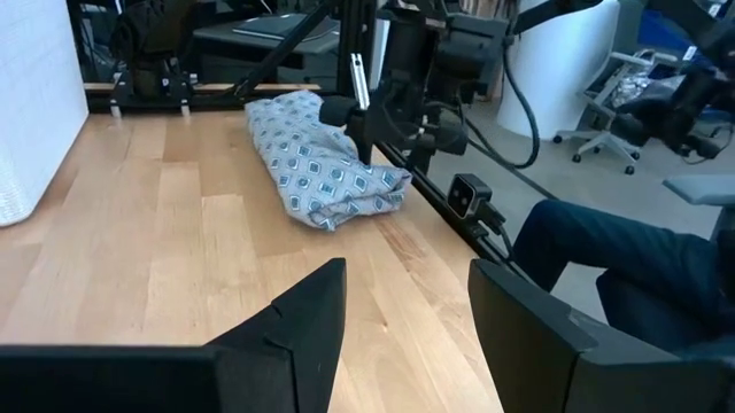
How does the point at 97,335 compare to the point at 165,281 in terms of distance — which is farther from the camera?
the point at 165,281

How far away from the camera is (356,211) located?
44.3 centimetres

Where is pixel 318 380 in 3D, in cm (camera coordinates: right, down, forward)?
(-1.0, 3.4, 7.4)

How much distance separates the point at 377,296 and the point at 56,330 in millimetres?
256

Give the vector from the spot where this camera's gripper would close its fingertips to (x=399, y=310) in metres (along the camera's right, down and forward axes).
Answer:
(0.016, 0.075, 0.238)

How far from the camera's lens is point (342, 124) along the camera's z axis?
0.475m

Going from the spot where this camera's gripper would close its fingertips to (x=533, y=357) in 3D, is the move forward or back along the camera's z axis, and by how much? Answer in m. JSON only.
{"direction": "back", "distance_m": 0.038}

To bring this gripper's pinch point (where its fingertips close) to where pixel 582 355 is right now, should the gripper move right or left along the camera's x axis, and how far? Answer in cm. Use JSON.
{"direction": "right", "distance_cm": 2.3}

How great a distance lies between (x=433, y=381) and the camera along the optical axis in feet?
0.947

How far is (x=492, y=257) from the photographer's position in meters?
0.436

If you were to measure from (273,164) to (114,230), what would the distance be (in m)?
0.188

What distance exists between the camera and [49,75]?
452 millimetres

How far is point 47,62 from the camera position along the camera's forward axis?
447mm

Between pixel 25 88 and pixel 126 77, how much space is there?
33.9 cm

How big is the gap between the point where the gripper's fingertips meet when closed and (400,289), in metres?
0.270

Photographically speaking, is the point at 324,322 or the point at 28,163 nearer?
the point at 324,322

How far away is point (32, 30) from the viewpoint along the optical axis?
414 millimetres

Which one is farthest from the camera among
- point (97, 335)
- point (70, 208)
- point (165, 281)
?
point (70, 208)

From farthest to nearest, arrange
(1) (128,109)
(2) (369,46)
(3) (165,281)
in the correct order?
(2) (369,46), (1) (128,109), (3) (165,281)

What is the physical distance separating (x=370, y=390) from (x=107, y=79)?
2.628 feet

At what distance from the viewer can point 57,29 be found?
493mm

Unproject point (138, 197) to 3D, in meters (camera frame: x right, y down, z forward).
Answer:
(-0.276, -0.015, 0.438)

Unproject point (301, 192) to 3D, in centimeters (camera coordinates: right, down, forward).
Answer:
(-7.9, -2.1, 42.6)

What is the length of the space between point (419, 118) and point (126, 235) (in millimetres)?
339

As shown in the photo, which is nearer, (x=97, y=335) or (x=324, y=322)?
(x=324, y=322)

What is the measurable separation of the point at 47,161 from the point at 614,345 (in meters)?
0.558

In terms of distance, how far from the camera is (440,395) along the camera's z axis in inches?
11.02
